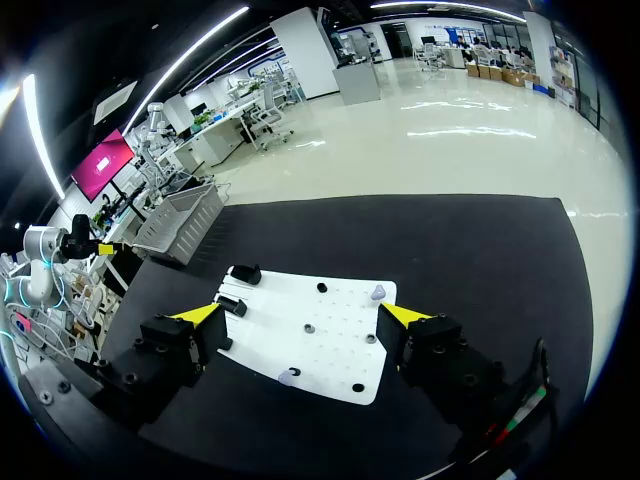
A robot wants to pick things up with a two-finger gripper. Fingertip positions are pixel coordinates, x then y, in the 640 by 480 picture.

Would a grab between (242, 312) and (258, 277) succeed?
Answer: No

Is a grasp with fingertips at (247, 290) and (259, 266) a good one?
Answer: Yes

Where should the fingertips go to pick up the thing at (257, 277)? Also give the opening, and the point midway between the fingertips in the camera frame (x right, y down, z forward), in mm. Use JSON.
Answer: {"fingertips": [[242, 296], [255, 260]], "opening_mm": 71, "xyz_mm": [-100, 75, 344]}

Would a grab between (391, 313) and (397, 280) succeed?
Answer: No

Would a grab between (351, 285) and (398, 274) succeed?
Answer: No

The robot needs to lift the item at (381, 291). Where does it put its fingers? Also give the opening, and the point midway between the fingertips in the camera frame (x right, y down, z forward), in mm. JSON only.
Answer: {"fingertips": [[375, 283], [381, 307]], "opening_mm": 35, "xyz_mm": [87, 77, 244]}

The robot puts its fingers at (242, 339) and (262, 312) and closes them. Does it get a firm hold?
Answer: No

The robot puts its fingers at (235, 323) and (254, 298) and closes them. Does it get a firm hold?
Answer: Yes

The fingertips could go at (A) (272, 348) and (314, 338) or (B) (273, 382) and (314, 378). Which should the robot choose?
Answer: B

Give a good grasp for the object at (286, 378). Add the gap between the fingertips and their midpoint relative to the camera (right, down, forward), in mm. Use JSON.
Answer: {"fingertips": [[280, 384], [307, 373]], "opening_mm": 39, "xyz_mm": [-18, 175, 210]}

